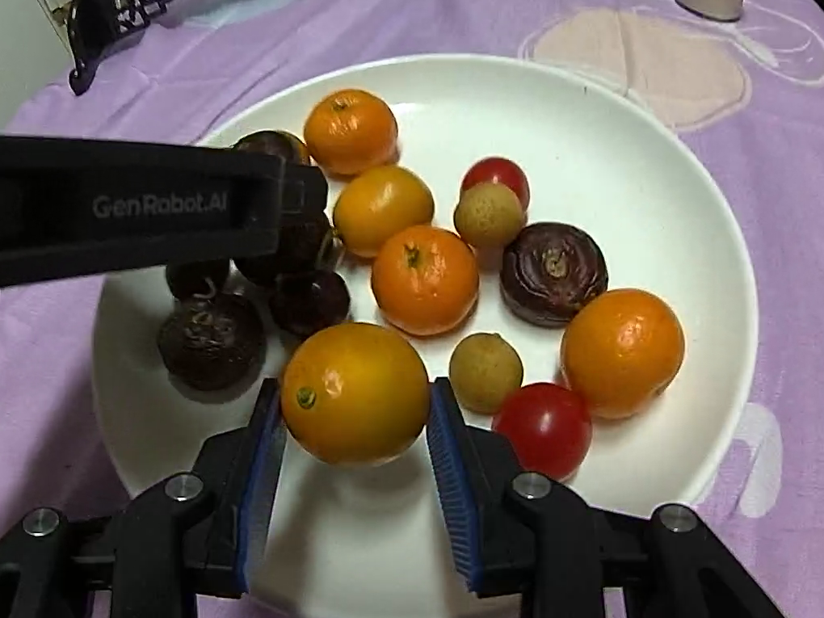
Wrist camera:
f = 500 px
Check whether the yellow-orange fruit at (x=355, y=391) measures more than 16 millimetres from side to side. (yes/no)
Yes
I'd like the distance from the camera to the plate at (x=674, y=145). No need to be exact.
18 centimetres
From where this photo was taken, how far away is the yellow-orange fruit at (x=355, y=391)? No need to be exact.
11 centimetres
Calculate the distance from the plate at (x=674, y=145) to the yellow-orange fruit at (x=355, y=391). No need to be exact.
17 centimetres
